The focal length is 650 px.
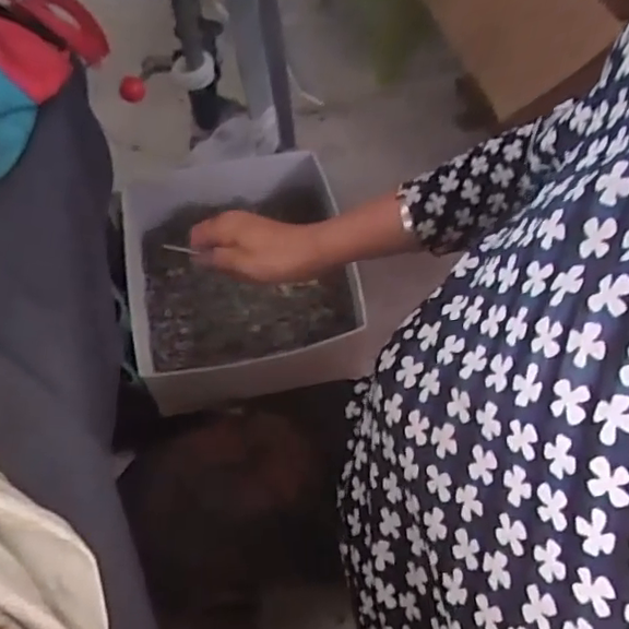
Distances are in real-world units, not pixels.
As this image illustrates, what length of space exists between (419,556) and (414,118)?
1082mm

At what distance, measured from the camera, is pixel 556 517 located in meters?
0.25

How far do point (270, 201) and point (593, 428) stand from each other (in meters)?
0.78

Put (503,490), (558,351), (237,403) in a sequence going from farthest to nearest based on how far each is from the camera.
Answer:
(237,403) → (503,490) → (558,351)

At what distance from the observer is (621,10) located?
127.2 cm

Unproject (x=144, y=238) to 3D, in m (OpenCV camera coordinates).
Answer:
(-0.241, -0.108, 0.923)

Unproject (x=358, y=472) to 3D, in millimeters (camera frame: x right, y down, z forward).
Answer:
(28, 100, 411)

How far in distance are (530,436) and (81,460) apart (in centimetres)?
27.9

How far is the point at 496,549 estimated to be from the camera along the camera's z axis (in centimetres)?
28.7

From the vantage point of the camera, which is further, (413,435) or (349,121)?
(349,121)

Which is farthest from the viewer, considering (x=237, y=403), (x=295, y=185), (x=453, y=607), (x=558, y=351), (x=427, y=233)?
(x=295, y=185)

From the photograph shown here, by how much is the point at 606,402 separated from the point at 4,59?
1.703 ft

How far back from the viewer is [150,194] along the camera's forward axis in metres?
0.91

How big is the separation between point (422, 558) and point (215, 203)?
69.3 centimetres

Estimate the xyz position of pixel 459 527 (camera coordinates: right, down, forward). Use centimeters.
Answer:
(6.9, 10.1, 30.9)

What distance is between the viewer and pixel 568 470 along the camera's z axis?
0.803 feet

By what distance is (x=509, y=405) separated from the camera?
27.4 cm

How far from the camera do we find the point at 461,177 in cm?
49.9

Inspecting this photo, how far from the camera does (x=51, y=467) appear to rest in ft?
1.30

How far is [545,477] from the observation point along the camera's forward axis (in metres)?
0.26

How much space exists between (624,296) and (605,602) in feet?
0.36

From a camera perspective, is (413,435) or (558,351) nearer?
(558,351)

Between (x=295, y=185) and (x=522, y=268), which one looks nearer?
(x=522, y=268)
